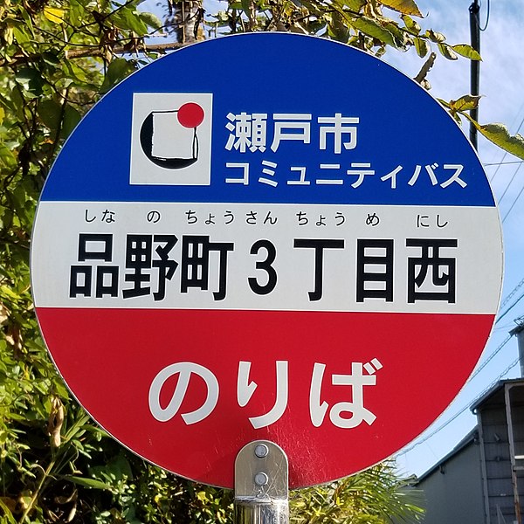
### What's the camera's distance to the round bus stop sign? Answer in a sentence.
The depth at the round bus stop sign is 103.2 centimetres.

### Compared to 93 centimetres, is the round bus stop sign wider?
No

